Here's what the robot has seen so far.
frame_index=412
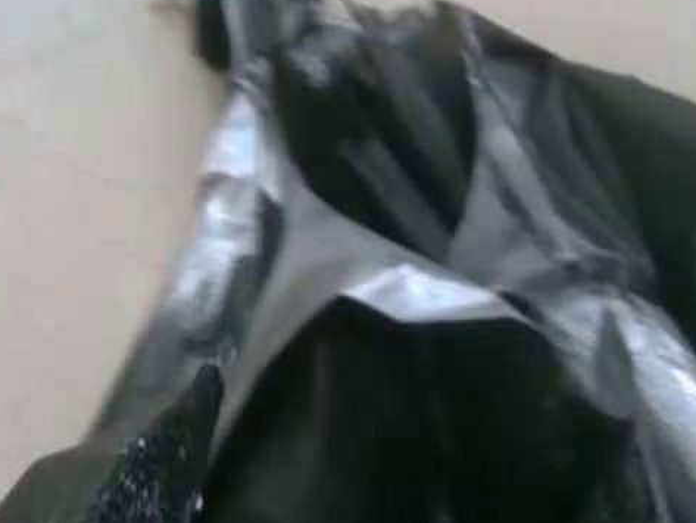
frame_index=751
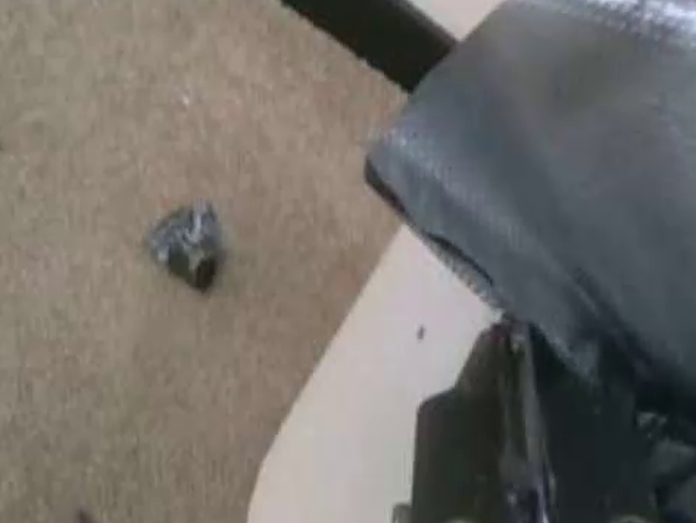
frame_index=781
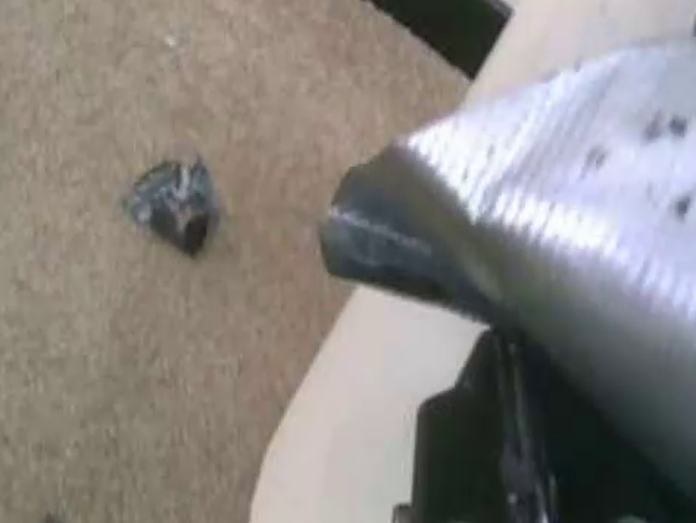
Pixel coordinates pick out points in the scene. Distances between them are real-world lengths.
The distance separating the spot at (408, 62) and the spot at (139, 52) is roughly 188 millimetres.
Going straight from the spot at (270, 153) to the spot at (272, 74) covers 44 millimetres.
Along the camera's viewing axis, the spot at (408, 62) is 506 millimetres out.
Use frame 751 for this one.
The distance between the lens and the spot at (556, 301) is 134 millimetres.
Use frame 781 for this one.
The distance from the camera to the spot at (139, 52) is 393 millimetres.
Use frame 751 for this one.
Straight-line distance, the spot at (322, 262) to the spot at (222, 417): 112 millimetres.
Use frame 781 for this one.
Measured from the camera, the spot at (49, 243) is 328 millimetres away.
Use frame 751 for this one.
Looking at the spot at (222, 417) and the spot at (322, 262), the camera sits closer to the spot at (222, 417).
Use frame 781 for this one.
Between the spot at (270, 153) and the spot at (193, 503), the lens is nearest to the spot at (193, 503).
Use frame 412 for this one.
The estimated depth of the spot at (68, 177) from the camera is 255 millimetres.
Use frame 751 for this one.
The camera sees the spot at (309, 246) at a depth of 470 millimetres.
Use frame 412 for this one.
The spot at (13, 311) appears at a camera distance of 247 millimetres.
